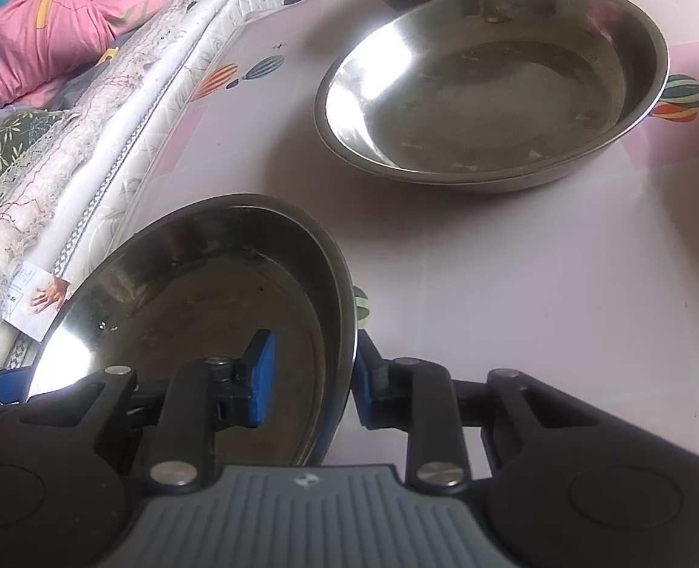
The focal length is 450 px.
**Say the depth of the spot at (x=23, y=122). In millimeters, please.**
Maybe 403 mm.

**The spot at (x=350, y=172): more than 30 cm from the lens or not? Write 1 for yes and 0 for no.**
0

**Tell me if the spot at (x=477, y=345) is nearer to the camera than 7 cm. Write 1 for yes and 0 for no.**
0

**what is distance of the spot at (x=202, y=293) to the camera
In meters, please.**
About 0.194 m from the camera.

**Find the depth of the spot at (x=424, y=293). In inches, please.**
About 7.4 in from the camera.

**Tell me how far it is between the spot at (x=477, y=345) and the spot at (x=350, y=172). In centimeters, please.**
Straight line: 13.1 cm.

